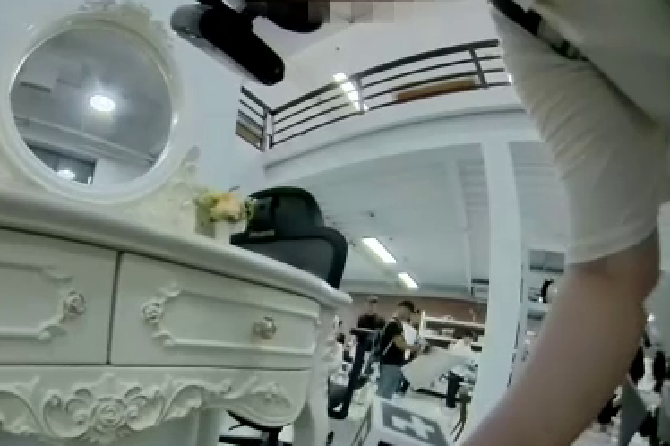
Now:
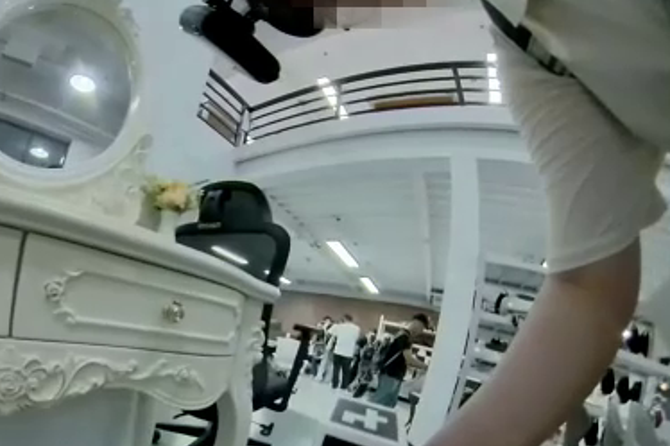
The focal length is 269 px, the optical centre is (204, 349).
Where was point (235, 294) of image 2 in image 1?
[314, 304]
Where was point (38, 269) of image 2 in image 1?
[135, 291]
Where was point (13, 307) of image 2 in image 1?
[110, 332]
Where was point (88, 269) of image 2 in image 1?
[185, 288]
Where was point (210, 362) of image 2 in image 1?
[294, 376]
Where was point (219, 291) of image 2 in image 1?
[301, 302]
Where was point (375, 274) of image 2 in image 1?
[413, 269]
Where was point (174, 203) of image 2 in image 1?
[228, 213]
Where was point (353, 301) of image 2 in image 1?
[393, 298]
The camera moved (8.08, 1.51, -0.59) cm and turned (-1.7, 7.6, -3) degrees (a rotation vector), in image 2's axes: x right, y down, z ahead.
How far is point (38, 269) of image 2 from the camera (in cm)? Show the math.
Match in image 1: (135, 291)
Lens distortion: too large to triangulate
Estimated depth ≈ 26.9 cm
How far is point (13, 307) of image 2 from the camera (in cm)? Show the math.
Match in image 1: (110, 332)
Lens distortion: too large to triangulate
Estimated depth ≈ 26.1 cm
